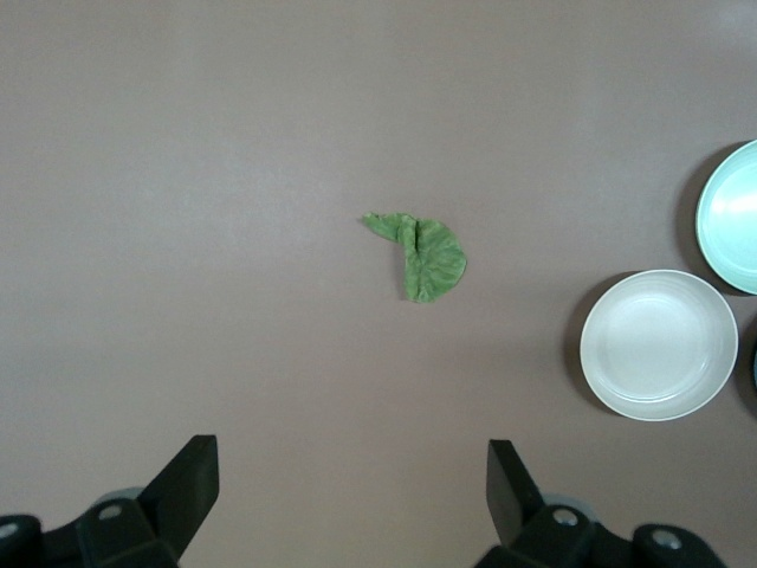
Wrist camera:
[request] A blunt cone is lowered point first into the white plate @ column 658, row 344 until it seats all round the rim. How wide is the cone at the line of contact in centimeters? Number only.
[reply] 18.3
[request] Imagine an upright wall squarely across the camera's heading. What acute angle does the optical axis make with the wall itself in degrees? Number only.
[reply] 6
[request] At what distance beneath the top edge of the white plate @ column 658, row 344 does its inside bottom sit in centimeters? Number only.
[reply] 1.8
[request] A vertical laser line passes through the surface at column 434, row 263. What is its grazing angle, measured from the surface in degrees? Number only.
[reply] 84
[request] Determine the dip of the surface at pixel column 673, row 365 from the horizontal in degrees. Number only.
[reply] 2
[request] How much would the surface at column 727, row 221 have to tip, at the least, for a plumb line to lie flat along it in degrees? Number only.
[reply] 88
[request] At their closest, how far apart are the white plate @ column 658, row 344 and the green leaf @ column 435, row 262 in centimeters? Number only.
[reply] 17.0
